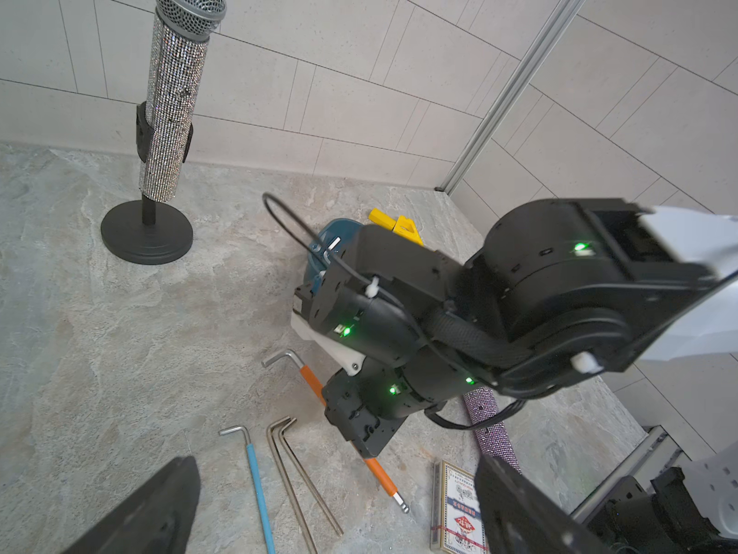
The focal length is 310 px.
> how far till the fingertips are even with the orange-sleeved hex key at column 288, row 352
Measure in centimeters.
24.7
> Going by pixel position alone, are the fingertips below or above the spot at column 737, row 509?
above
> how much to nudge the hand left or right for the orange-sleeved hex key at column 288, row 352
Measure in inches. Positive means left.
+2.6
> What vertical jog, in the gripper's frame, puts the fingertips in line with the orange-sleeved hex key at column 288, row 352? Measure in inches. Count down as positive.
+6.1
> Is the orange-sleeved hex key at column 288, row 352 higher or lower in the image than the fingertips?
higher
